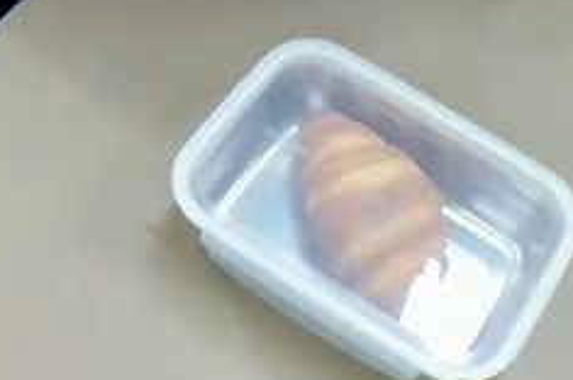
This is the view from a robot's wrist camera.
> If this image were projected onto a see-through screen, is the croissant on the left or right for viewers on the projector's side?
right
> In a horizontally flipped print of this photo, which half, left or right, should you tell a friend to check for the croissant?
left
